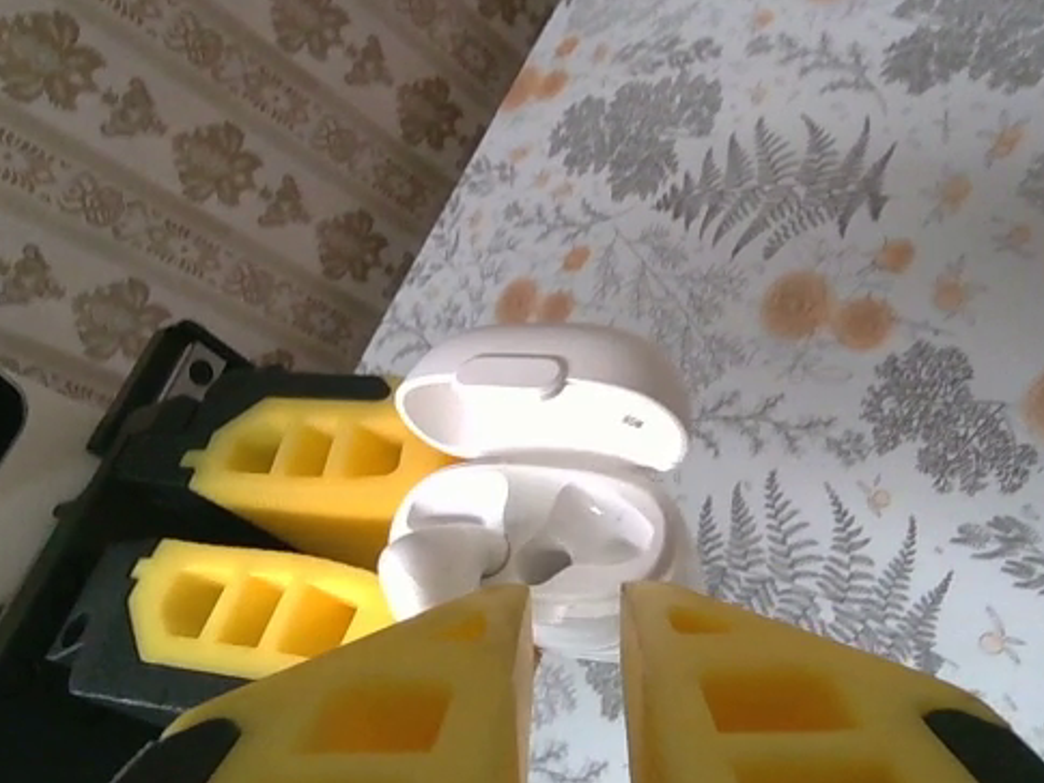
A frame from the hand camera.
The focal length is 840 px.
Next, the distance between the lid at 496,392 and the charging case at 562,418.
10 mm.
Need the lid at 496,392's length.
A) 19 mm B) 42 mm
B
is the lid at 496,392 thinner than 7 mm across
A) No B) Yes
A
Where along the depth axis is the charging case at 562,418, counting from the camera?
A) 239 mm B) 115 mm C) 497 mm D) 1032 mm
B
